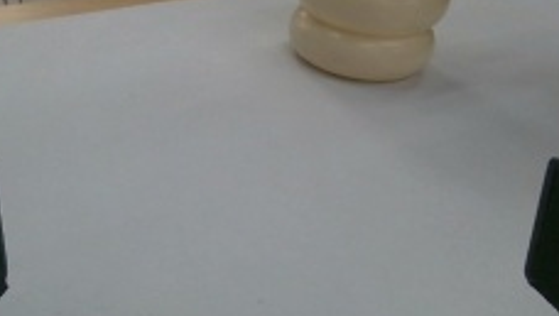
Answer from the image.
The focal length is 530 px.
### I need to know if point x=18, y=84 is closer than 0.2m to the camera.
No

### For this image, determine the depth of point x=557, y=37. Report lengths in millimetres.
About 505mm

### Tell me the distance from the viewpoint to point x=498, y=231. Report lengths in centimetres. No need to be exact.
About 26cm

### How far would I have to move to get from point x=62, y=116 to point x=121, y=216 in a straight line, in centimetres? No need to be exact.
About 9cm

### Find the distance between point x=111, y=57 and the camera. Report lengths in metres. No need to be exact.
About 0.36m

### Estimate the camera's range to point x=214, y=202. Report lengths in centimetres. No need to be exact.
About 25cm

